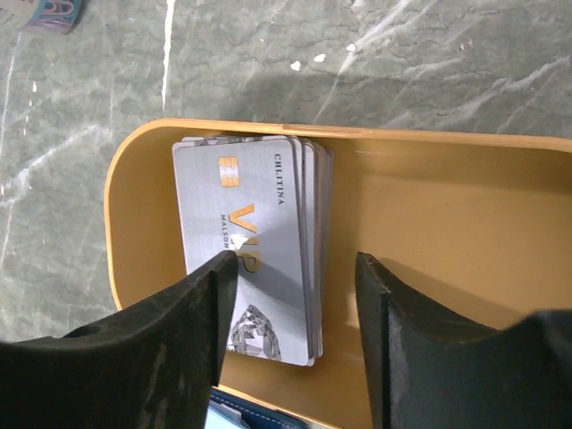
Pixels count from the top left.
the depth at the orange oval tray at (x=498, y=206), in centimeters? Digits only. -> 13.0
What's the spatial distance between the spot at (x=273, y=106) and the orange oval tray at (x=498, y=206), in centimeters? Digits only. -> 9.8
Distance of the spot at (x=556, y=228) from the lens, in centimeters? Digits only. -> 12.3
Please tell me the depth of the spot at (x=524, y=20) as seen from the camera. Measure in centimeters. Digits only. -> 11.9
